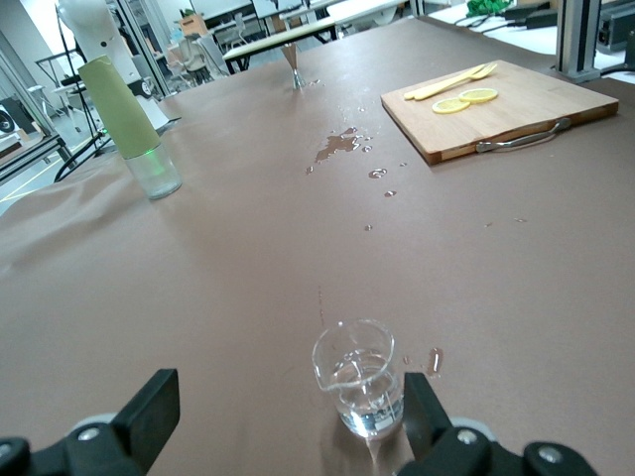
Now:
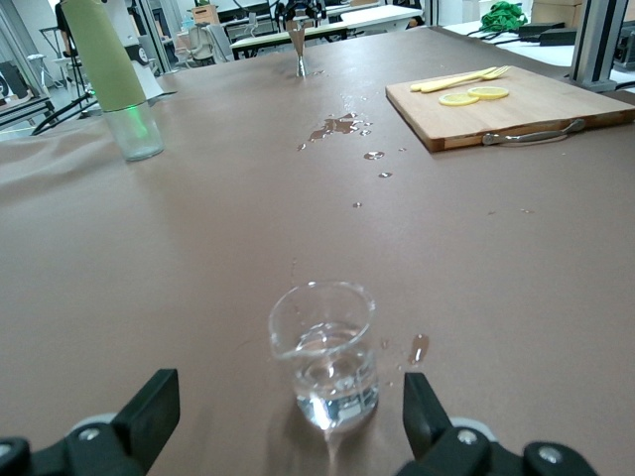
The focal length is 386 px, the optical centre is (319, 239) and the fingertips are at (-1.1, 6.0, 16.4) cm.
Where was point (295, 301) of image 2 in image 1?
[330, 341]
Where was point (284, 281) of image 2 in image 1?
[314, 309]
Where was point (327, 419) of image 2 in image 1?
[366, 430]
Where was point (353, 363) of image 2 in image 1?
[382, 381]
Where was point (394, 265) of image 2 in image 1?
[407, 285]
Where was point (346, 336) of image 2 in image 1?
[373, 359]
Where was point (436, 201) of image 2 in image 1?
[438, 217]
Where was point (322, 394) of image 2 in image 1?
[360, 411]
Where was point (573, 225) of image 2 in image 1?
[563, 230]
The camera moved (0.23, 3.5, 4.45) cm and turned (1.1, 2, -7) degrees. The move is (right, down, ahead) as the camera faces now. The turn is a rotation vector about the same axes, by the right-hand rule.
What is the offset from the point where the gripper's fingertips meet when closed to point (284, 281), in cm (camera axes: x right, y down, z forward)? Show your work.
In image 1: (314, 309)
Lens distortion: small
Without the rotation = (314, 309) rotated by (-1.1, -2, 7) degrees = (292, 315)
Disparity in y = 315 − 281 = 34 px
Pixels from centre = 315 − 239 = 76 px
Depth = (focal length × move down − pixels from centre × move ahead) / disparity = (386 × 3.5 − 76 × 4.45) / 34 = (1351 − 338.2) / 34 = 1012.8 / 34 = 29.8 cm
Right of the camera = (x − centre x) × depth / focal length = (284 − 319) × 29.8 / 386 = -2.7 cm
Down from the camera = (y − centre y) × depth / focal length = (281 − 239) × 29.8 / 386 = 3.2 cm
From the fingertips = (right, down, depth) − fingertips = (-2.7, 3.2, 29.8) − (-1.1, 6.0, 16.4) = (-1.6, -2.8, 13.4) cm
Between the fingers? no
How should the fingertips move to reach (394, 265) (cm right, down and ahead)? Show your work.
In image 1: (407, 285)
Lens distortion: small
Without the rotation = (407, 285) rotated by (-1.1, -2, 7) degrees = (387, 302)
Disparity in y = 302 − 265 = 37 px
Pixels from centre = 302 − 239 = 63 px
Depth = (focal length × move down − pixels from centre × move ahead) / disparity = (386 × 3.5 − 63 × 4.45) / 37 = (1351 − 280.35) / 37 = 1070.65 / 37 = 28.9 cm
Right of the camera = (x − centre x) × depth / focal length = (394 − 319) × 28.9 / 386 = 5.6 cm
Down from the camera = (y − centre y) × depth / focal length = (265 − 239) × 28.9 / 386 = 1.9 cm
From the fingertips = (right, down, depth) − fingertips = (5.6, 1.9, 28.9) − (-1.1, 6.0, 16.4) = (6.7, -4.1, 12.5) cm
Between the fingers? no
